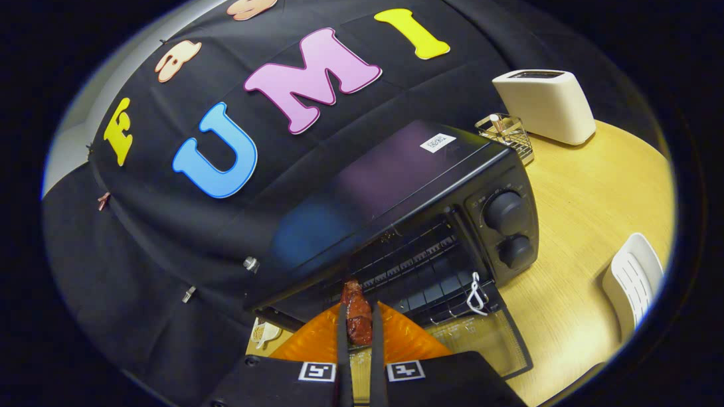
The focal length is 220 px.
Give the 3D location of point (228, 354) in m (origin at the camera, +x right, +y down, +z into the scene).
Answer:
(-0.575, 0.731, 0.565)

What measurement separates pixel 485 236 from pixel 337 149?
55.3cm

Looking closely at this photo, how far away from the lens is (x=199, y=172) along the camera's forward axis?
60.1cm

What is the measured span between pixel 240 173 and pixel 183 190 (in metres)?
0.27

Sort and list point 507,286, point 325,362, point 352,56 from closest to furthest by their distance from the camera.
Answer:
point 325,362 < point 507,286 < point 352,56

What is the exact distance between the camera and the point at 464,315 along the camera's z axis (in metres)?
0.20

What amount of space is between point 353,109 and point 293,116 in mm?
181

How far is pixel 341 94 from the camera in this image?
1.868ft

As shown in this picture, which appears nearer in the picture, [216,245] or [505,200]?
[505,200]

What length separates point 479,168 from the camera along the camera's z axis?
0.429 ft

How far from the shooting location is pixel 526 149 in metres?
0.33

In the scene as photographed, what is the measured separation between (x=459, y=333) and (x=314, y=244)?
0.682 ft

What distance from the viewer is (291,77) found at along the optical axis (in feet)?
1.73

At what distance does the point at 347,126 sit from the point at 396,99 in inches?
7.15

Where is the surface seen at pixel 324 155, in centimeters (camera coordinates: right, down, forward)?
(-11.3, -16.8, 64.0)

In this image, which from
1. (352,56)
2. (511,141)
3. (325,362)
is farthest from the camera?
(352,56)

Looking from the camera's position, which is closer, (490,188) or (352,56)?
(490,188)

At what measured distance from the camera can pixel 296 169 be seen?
65.0 cm

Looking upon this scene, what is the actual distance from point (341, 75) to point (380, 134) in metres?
0.25

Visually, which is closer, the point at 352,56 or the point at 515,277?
the point at 515,277

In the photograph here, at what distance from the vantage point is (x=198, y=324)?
56.7 centimetres

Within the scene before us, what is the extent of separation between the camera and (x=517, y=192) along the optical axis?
5.47 inches

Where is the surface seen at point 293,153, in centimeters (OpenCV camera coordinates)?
(-20.7, -18.0, 62.9)
